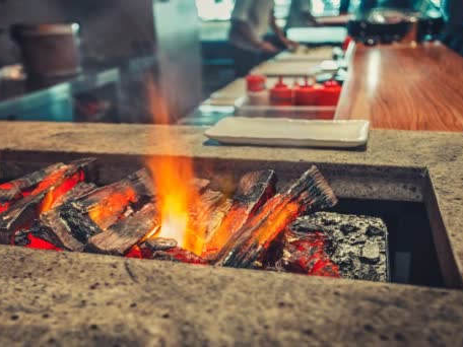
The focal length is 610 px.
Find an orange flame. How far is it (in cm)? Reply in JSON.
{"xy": [173, 181], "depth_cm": 100.1}
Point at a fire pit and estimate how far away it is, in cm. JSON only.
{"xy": [164, 218], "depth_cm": 94.2}
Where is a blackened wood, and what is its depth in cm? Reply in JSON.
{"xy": [34, 202], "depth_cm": 89.9}
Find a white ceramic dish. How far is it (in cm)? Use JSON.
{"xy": [289, 133], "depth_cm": 101.1}
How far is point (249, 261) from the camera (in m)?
0.766
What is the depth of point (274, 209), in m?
0.847
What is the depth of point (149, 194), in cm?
95.8
